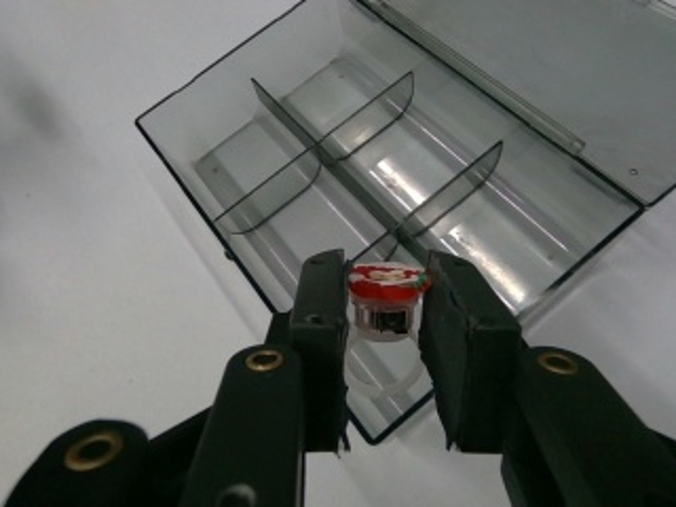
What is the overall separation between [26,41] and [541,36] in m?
0.352

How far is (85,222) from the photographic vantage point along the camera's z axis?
10.13 inches

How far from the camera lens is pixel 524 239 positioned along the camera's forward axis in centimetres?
20.2

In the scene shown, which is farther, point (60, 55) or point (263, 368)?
point (60, 55)

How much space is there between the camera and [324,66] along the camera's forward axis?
26.2 centimetres

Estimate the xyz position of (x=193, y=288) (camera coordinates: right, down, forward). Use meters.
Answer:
(-0.072, 0.017, 0.227)

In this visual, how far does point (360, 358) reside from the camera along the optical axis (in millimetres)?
196

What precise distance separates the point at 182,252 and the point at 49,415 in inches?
3.90

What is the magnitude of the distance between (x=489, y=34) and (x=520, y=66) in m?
0.028

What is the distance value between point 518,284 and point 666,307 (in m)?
0.056

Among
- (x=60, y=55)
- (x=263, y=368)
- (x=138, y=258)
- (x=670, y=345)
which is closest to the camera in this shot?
(x=263, y=368)

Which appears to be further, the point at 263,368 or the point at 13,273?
the point at 13,273

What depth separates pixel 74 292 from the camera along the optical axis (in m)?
0.241

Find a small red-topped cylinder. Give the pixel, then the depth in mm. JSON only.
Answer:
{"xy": [387, 301], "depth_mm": 79}

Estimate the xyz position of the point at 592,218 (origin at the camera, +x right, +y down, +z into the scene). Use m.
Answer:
(0.110, -0.015, 0.198)

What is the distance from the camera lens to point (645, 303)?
183mm

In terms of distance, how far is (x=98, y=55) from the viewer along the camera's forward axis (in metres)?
0.311

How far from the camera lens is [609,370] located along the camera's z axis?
0.580 feet
